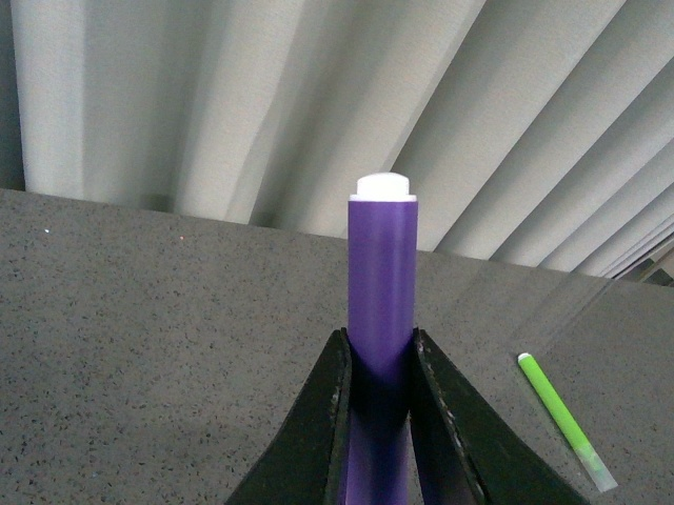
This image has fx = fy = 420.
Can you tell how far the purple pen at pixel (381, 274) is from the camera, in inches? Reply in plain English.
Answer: The depth of the purple pen at pixel (381, 274) is 3.4 inches.
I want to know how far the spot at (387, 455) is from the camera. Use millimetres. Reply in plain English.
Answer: The camera is separated from the spot at (387, 455) by 90 millimetres.
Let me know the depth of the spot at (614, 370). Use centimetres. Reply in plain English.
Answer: Along the camera's viewing axis, the spot at (614, 370) is 52.5 centimetres out.
